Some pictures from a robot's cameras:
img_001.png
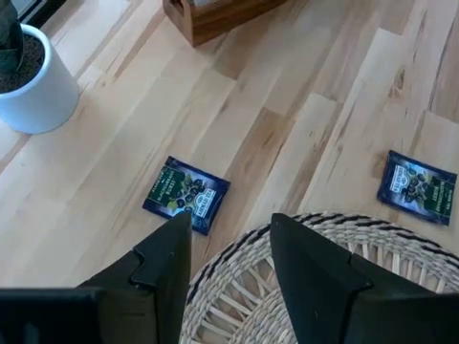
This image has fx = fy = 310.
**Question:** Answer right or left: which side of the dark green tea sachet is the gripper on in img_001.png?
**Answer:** left

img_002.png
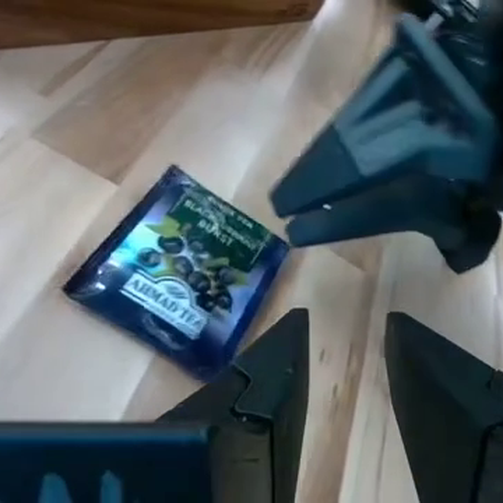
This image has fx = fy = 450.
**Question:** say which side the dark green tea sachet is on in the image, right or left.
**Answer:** left

